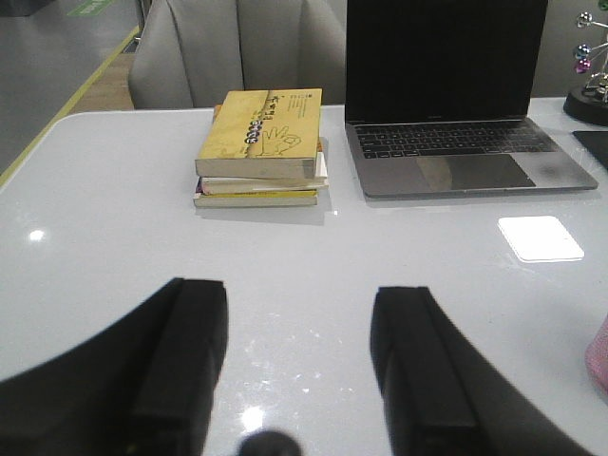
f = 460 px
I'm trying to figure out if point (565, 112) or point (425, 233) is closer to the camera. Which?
Point (425, 233)
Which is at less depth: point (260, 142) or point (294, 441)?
Point (294, 441)
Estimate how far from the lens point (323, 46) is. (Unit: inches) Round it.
Roughly 39 in
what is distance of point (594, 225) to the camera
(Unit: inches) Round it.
Roughly 22 in
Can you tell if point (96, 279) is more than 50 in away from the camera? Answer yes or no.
No
